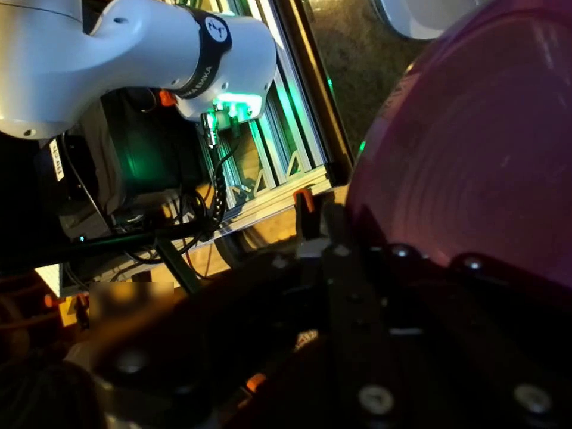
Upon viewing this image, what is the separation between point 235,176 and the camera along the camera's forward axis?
2.483 feet

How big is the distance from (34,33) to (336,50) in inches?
13.17

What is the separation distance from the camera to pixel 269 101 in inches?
28.11

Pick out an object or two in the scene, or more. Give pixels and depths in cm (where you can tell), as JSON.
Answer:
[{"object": "smaller tag", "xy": [56, 159], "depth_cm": 75.2}, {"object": "dark band", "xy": [214, 56]}]

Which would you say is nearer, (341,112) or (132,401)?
(132,401)

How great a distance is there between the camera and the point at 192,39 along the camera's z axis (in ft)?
1.860

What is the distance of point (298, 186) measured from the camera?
2.238 feet

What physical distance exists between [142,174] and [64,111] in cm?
24.3

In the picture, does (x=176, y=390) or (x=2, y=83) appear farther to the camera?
(x=2, y=83)

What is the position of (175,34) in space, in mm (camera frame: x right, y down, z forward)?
(-139, -226, 546)

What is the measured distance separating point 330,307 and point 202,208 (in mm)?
683

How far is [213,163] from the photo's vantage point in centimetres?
76.1

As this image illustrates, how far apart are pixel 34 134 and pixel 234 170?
0.357 m

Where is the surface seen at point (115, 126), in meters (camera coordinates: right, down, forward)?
(-0.268, -0.139, 0.679)

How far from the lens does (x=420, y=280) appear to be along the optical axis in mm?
121

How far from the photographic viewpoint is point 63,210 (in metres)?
0.758

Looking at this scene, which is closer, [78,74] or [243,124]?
[78,74]

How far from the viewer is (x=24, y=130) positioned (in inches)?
17.12
